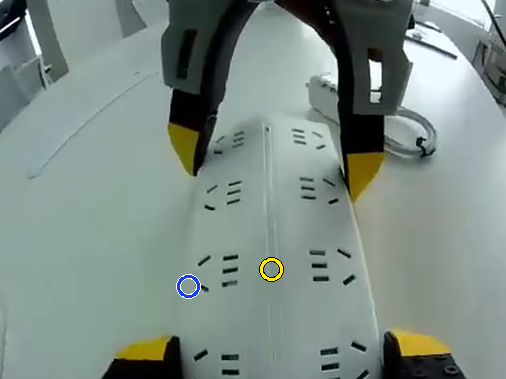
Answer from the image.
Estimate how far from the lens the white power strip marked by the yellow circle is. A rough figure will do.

It's roughly 0.10 meters from the lens.

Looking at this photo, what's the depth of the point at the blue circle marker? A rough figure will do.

Maybe 0.11 meters.

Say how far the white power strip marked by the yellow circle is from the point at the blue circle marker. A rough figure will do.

0.04 meters

